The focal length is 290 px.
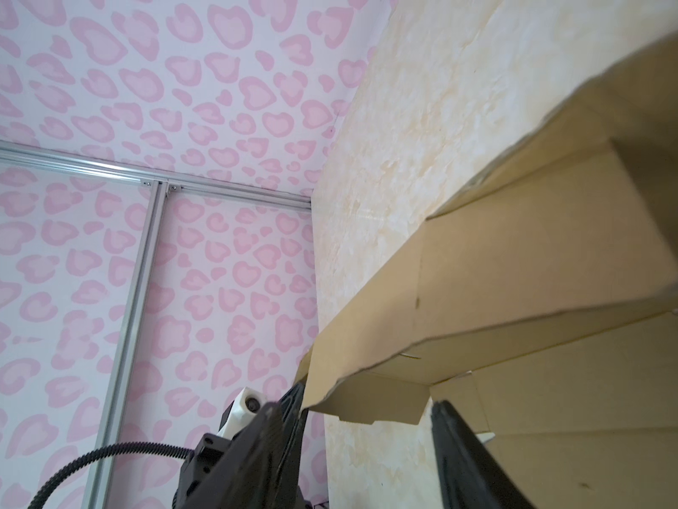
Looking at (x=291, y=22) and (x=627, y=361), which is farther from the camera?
(x=291, y=22)

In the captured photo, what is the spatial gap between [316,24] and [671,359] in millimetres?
608

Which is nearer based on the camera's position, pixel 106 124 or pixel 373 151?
pixel 373 151

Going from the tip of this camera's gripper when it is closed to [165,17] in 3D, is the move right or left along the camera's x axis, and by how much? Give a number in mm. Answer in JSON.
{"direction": "left", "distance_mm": 293}

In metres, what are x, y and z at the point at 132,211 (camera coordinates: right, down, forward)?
(-0.511, -0.101, 0.737)

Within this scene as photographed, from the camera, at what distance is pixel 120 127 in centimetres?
66.2

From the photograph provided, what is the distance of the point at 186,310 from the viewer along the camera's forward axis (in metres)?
0.693

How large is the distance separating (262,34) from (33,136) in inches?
22.40

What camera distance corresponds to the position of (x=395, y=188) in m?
0.410

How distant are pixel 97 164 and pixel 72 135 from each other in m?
0.067

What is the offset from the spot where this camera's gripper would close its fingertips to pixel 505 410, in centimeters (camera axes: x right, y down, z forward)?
(12.3, 6.0, 11.6)

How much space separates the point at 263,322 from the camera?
74.4 cm

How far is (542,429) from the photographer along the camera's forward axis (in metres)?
0.183

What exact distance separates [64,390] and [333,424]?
0.514 m

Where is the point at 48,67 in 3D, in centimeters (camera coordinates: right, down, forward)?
(-53.0, -32.1, 55.3)

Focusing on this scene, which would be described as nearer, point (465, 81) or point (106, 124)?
point (465, 81)

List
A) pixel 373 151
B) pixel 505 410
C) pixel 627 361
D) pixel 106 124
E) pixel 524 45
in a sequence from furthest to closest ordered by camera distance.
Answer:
pixel 106 124, pixel 373 151, pixel 524 45, pixel 505 410, pixel 627 361

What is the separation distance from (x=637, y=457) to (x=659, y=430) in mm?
18

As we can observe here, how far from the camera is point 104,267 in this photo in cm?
66.9

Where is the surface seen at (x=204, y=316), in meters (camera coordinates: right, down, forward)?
(-0.322, 0.140, 0.702)

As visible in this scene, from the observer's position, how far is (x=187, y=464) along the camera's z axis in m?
0.231

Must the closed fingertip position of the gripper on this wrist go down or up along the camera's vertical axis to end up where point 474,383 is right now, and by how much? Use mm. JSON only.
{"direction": "down", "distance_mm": 54}

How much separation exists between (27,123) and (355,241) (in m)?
0.736

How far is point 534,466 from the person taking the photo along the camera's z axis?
186mm

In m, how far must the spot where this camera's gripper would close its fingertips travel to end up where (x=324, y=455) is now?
0.682

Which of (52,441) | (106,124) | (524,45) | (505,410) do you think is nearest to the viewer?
(505,410)

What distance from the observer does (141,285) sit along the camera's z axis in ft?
2.148
